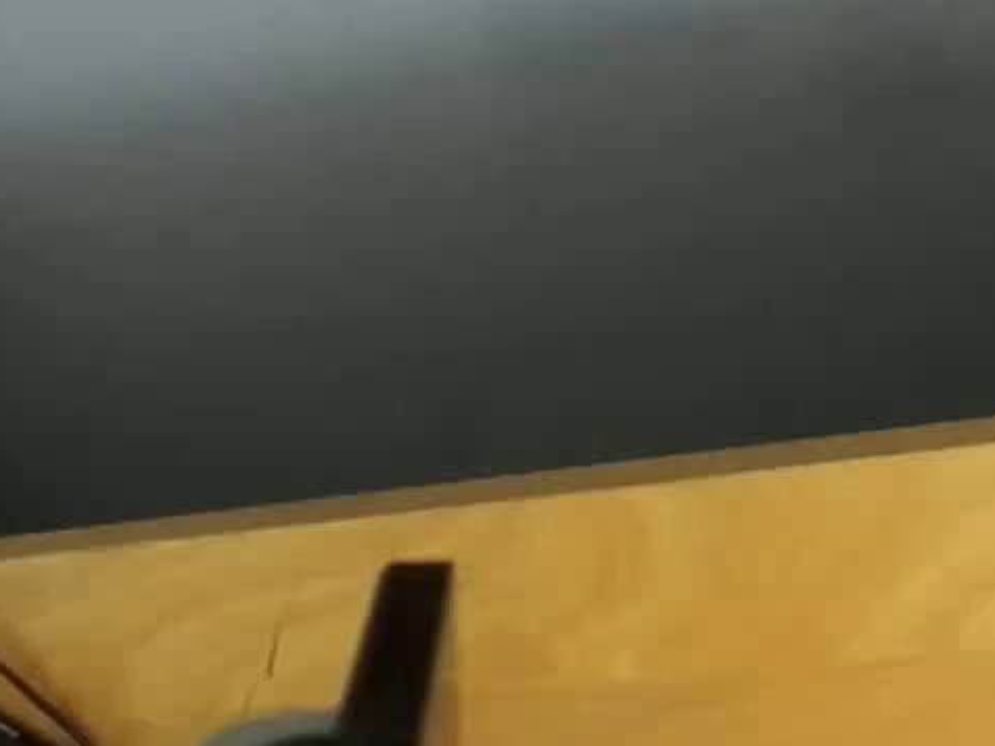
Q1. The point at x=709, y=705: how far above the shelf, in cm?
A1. 0.0

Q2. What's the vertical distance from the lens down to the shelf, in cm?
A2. 41.7

